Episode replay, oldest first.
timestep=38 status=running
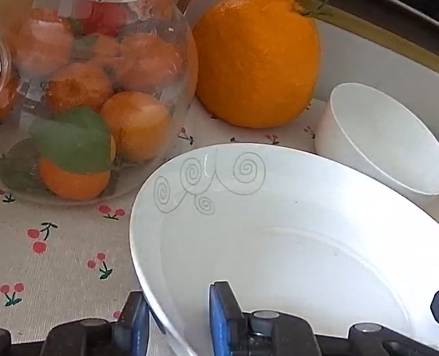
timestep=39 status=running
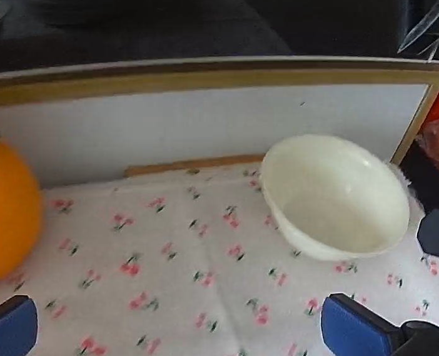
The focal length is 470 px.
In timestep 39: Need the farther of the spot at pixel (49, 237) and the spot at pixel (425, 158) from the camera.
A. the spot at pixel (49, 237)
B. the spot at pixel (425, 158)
B. the spot at pixel (425, 158)
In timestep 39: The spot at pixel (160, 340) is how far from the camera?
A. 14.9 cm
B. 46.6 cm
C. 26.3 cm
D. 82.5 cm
C. 26.3 cm
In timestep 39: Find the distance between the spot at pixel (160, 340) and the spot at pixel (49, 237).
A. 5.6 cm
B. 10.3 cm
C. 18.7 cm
B. 10.3 cm
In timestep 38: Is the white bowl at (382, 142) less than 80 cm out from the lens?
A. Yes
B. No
A. Yes
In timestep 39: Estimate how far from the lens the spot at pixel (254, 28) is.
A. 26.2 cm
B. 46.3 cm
A. 26.2 cm
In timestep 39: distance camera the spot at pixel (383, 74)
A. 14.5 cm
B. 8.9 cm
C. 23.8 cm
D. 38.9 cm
D. 38.9 cm
